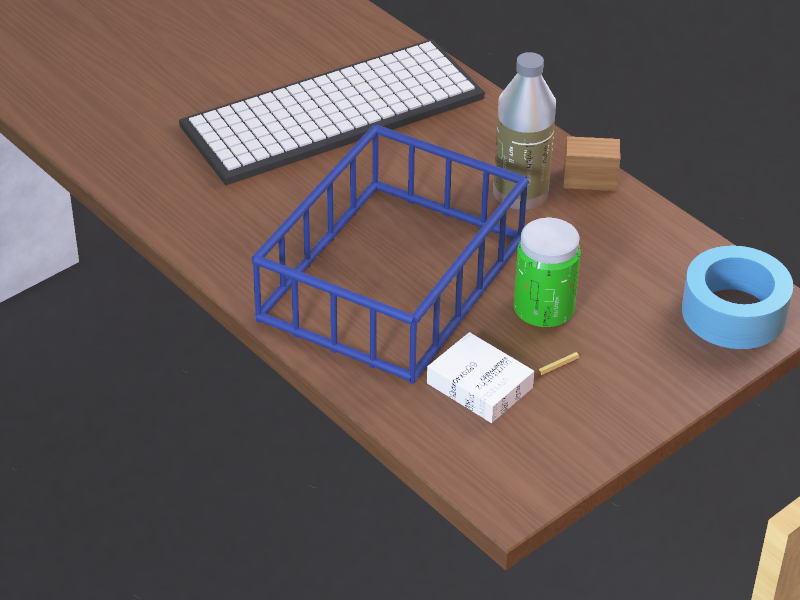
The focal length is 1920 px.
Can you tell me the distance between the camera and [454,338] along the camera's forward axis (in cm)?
208.7

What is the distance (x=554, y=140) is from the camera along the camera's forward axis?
234.4cm

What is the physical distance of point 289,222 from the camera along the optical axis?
6.828ft

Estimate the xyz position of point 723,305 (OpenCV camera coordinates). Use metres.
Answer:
(0.347, 0.006, 2.060)

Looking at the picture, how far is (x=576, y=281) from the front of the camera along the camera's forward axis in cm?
207.6

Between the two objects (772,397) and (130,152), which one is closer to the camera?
(130,152)

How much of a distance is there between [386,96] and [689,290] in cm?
50.7

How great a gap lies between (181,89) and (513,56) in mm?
1341

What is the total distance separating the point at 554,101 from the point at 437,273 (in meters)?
0.236

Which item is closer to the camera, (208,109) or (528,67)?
(528,67)

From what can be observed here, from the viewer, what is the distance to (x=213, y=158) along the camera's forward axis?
228.8cm

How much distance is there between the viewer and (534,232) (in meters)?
2.051

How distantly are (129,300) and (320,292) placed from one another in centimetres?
105.4

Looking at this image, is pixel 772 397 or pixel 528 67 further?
pixel 772 397

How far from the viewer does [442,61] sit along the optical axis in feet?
7.981

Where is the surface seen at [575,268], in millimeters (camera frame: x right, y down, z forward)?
(188, -34, 2055)

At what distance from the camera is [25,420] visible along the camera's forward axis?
2932 millimetres

